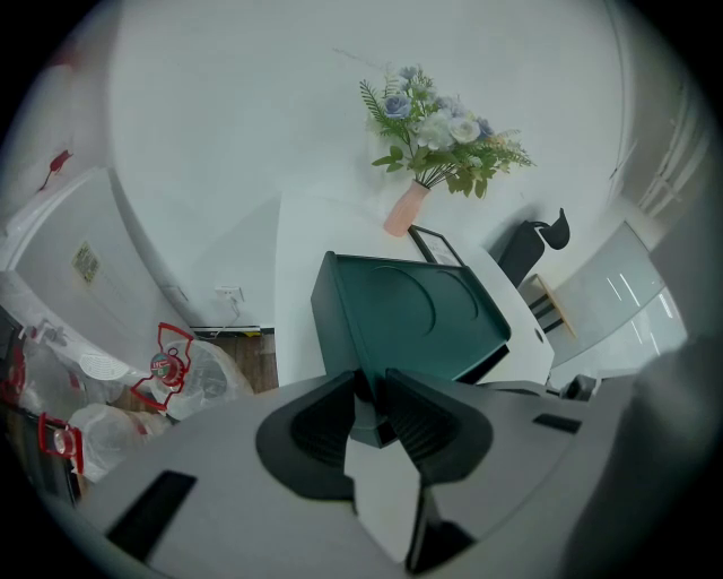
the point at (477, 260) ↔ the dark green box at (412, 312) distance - 22.5 inches
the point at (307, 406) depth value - 2.5 inches
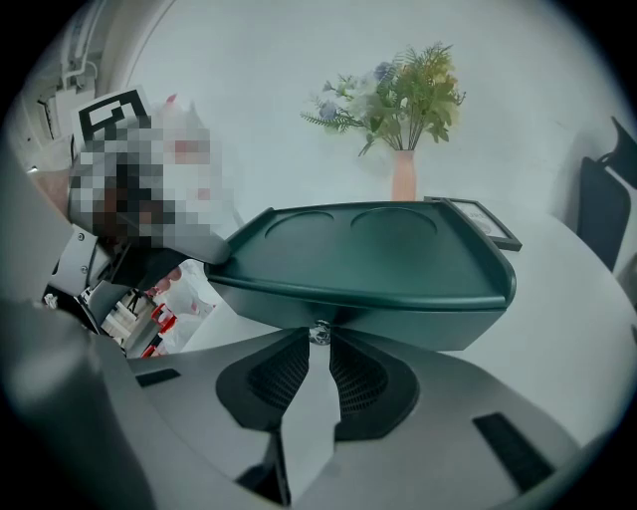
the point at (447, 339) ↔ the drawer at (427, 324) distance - 1.4 inches
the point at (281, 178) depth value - 18.9 inches
